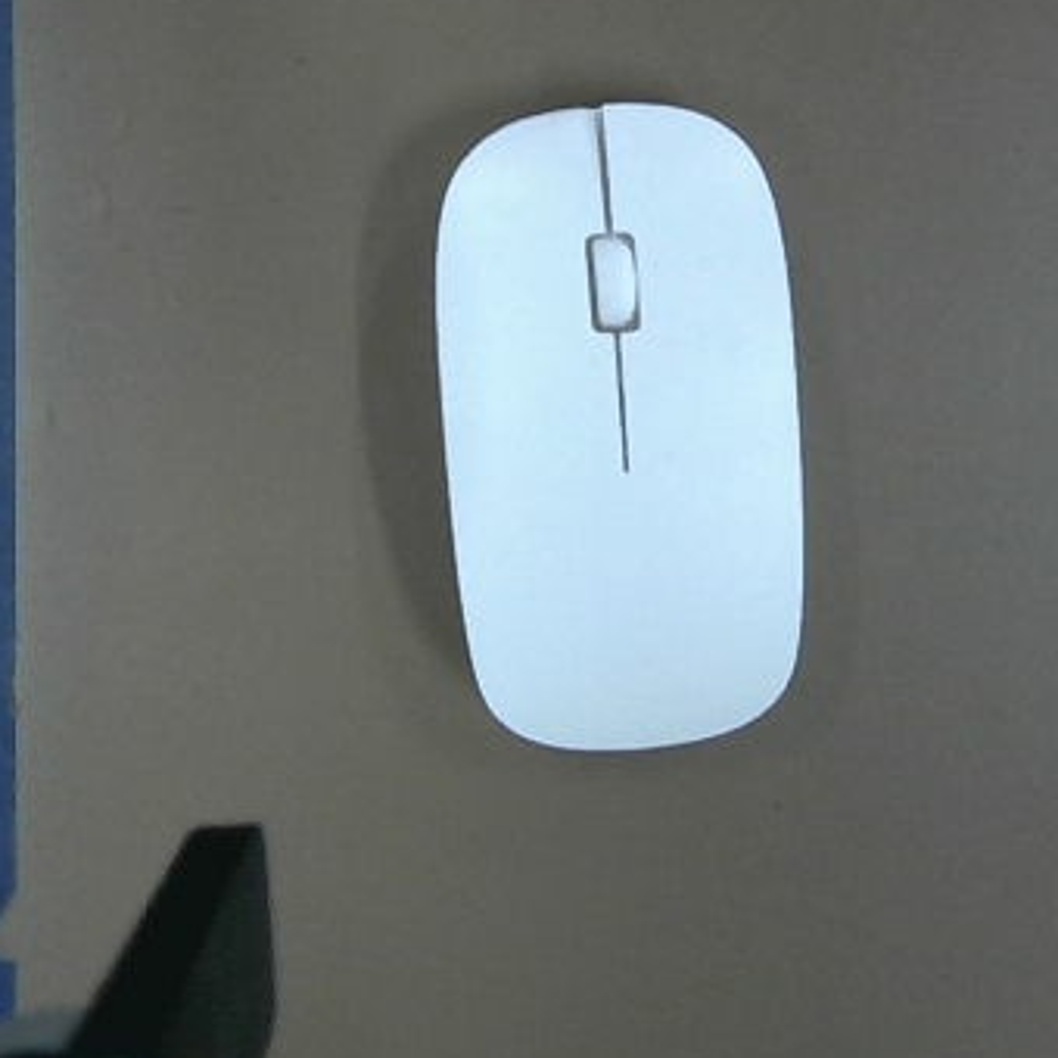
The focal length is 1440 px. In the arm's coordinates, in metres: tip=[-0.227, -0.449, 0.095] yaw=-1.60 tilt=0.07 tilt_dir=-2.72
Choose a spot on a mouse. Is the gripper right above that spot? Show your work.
Mouse: at (608, 262)
Spot straight below the gripper: (651, 604)
Error right in the image ≈ -0.007 m
Error up in the image ≈ 0.058 m
Image right, in the arm's axes = (cos(yaw), sin(yaw)) = (cos(-1.60), sin(-1.60)) = (-0.029, -1.000)
Image up, in the arm's axes = (-sin(yaw), cos(yaw)) = (1.000, -0.029)
Move = error right × image right + error up × image up = -0.007 × (-0.029, -1.000) + 0.058 × (1.000, -0.029) = (0.058, 0.005) m
Target = tip + move = (-0.227, -0.449) + (0.058, 0.005) = (-0.169, -0.444) m
Length of the move = √(0.058² + 0.005²) = 0.058 m
Lined up (within 0.02 m)? 0.058 ≥ 0.02, so no
